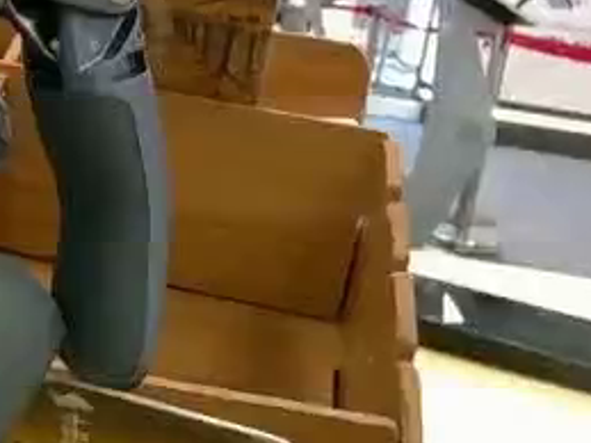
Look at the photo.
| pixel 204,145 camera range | 24 centimetres |
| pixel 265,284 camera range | 25 centimetres |
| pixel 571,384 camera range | 45 centimetres |
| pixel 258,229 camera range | 25 centimetres |
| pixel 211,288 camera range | 25 centimetres |
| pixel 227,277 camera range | 25 centimetres |
